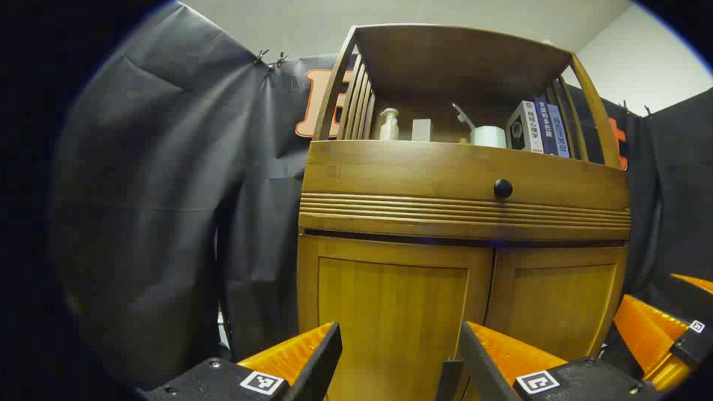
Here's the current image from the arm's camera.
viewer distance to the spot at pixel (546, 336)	22 centimeters
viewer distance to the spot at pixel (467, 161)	29 centimeters
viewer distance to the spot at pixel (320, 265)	31 centimeters
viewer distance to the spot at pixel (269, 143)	78 centimeters
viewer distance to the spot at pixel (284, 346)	10 centimeters
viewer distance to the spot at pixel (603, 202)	22 centimeters
